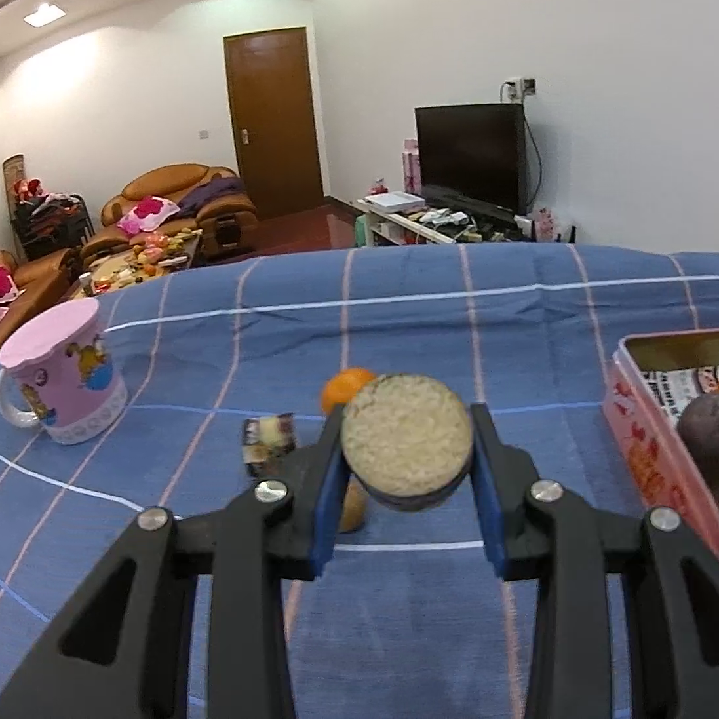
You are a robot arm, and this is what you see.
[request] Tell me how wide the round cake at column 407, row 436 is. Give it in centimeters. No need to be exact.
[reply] 3cm
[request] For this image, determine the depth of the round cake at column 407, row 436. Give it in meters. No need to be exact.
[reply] 0.09m
